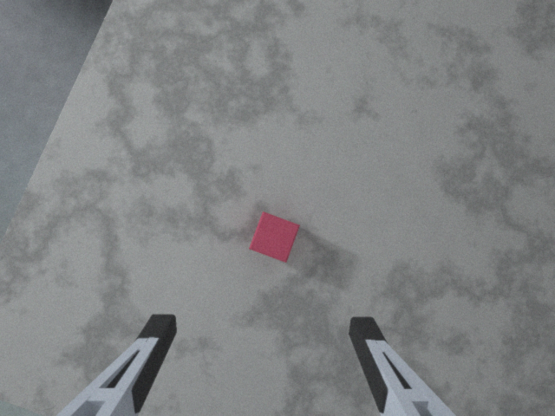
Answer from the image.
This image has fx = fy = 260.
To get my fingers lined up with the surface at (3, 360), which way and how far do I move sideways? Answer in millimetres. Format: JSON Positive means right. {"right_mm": -199}
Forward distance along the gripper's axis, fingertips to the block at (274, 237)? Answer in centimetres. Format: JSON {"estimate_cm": 7.9}
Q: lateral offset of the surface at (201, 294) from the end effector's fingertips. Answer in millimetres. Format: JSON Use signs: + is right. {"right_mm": -52}
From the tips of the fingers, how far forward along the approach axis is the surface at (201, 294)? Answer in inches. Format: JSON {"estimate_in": 3.5}
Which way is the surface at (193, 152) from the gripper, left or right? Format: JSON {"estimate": "left"}
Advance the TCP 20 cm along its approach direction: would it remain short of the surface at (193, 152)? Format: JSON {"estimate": false}
